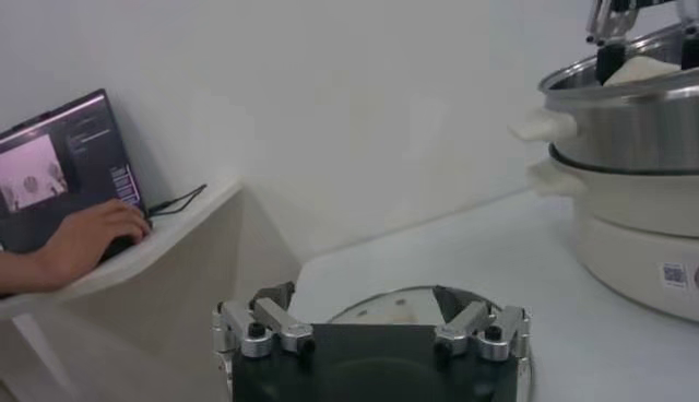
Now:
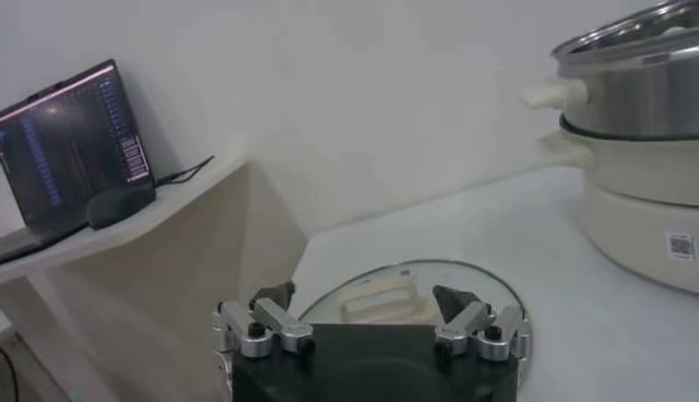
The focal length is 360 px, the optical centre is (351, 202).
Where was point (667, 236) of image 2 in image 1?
[660, 265]
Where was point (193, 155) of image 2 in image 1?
[185, 184]
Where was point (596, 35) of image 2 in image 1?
[580, 66]
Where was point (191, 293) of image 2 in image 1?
[182, 323]
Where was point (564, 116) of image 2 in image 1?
[554, 146]
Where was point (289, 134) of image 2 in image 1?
[282, 161]
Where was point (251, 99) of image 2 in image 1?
[243, 127]
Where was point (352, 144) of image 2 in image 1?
[344, 170]
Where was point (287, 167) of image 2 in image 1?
[280, 194]
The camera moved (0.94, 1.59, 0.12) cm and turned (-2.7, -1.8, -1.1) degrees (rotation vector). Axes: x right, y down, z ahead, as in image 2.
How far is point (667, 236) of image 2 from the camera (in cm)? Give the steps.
In image 1: (660, 265)
Lens distortion: small
Corrected for the turn = (660, 265) rotated by (2.7, 1.8, 1.1) degrees = (677, 255)
Shift in y = 255 − 236 = 19 px
Pixels from centre = 255 − 202 = 53 px
Depth = (focal length × move down − pixels from centre × move ahead) / shift = (360 × 1.59 − 53 × 0.12) / 19 = (572.4 − 6.36) / 19 = 566.04 / 19 = 29.8 cm
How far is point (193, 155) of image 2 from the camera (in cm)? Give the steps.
In image 1: (185, 184)
Lens distortion: small
Corrected for the turn = (185, 184) rotated by (2.7, 1.8, 1.1) degrees = (198, 164)
Shift in y = 164 − 155 = 9 px, too small to triangulate
Depth ≈ 71.4 cm
